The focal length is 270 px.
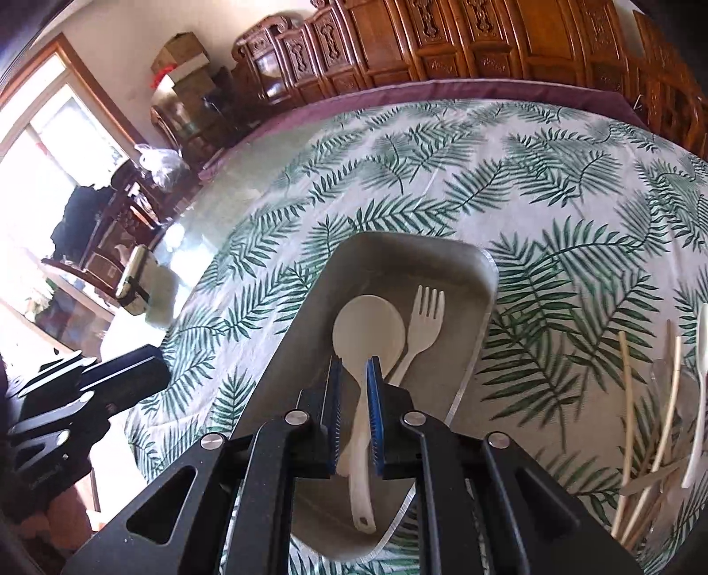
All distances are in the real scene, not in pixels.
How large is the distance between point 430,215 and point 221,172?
703 mm

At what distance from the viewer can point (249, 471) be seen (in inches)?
2.21

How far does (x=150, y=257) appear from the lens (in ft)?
1.670

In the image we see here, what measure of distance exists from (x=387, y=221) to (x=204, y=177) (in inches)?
57.13

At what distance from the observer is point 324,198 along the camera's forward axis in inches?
14.02

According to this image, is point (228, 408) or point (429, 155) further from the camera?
point (429, 155)

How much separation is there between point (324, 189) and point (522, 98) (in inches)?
28.15

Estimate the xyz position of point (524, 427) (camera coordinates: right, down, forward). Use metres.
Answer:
(0.112, 0.084, 0.137)

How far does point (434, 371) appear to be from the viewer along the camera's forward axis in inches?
7.17

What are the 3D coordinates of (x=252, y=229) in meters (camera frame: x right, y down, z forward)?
(-0.156, -0.107, 0.394)

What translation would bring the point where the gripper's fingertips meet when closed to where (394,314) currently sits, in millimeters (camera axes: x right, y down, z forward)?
(29, -25, 63)

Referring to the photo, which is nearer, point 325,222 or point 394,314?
point 394,314

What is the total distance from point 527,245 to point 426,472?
21.8cm

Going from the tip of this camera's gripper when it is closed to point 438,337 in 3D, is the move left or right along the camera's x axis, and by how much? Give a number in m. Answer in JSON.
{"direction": "right", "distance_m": 0.062}

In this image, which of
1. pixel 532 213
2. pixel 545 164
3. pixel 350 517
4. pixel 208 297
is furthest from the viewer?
pixel 208 297

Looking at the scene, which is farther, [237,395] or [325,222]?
[325,222]

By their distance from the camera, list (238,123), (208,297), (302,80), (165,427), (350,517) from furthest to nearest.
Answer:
(238,123)
(302,80)
(208,297)
(165,427)
(350,517)

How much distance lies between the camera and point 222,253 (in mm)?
398

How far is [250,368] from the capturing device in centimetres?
25.4

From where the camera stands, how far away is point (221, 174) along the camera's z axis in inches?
26.97

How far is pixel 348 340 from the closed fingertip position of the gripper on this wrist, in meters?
0.072

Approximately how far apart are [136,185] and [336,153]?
1489 mm

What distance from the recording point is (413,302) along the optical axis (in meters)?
0.214

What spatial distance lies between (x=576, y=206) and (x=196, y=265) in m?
0.553

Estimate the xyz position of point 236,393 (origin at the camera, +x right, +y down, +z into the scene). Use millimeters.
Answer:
(-115, 95, 243)

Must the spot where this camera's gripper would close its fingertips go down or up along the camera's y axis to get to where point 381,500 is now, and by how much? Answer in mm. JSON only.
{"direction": "down", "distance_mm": 101}

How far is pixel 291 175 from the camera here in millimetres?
447
